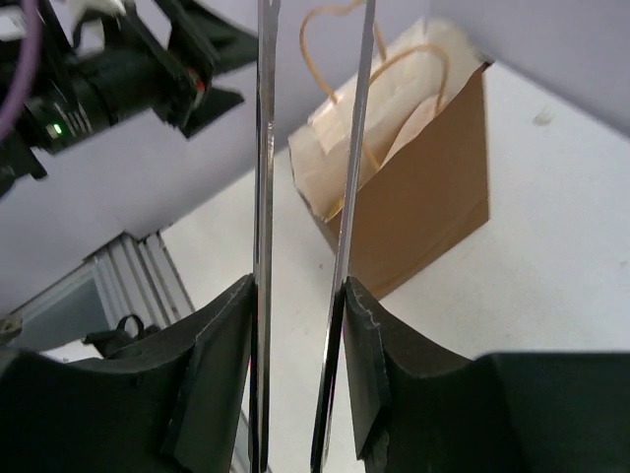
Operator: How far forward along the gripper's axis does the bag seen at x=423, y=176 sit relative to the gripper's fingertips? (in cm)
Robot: ~22.8 centimetres
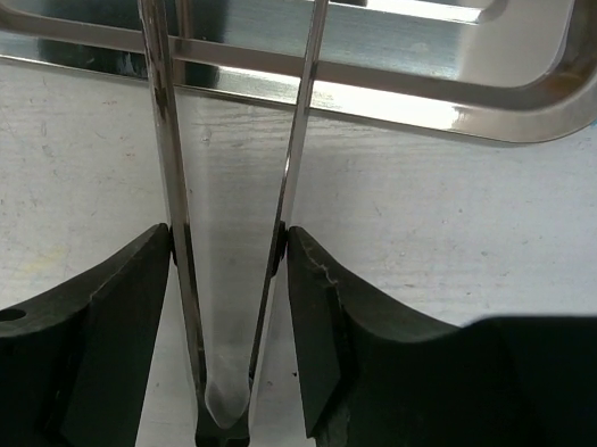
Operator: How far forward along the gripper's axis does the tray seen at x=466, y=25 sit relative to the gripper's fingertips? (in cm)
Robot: ~6.2 centimetres
